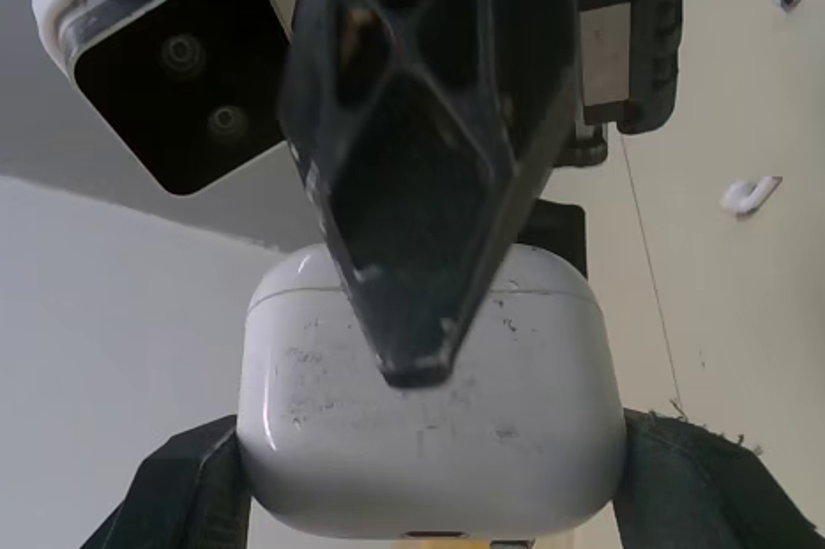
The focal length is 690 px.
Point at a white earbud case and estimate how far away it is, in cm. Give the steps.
Pixel: (322, 429)
Endpoints: (239, 392), (617, 392)
Apparent span = 617 - 239 = 378 px
True span: about 5.2 cm
Distance from the camera = focal length * true span / apparent span = 690 * 5.2 / 378 = 9.5 cm
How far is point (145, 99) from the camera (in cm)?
13.3
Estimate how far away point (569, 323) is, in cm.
9.5
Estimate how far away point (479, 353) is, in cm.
9.2
